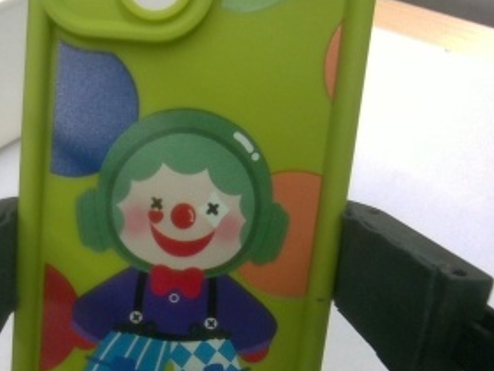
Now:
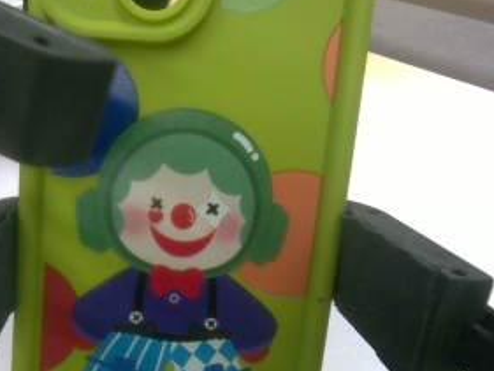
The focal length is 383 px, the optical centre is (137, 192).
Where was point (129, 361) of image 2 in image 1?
moved
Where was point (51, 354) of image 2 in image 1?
moved
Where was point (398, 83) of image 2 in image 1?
[452, 44]
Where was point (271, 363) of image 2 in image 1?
moved
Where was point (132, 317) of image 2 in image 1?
moved
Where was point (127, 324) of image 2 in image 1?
moved
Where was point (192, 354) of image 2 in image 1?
moved
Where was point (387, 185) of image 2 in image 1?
[448, 169]
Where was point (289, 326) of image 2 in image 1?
moved
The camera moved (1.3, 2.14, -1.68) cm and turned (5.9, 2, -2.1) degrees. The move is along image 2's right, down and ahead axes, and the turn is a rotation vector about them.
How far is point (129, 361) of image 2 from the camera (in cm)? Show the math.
In image 1: it moved, so can't triangulate
Depth by eye ≈ 8.1 cm
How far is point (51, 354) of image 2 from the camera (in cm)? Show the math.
In image 1: it moved, so can't triangulate
Depth by eye ≈ 8.4 cm
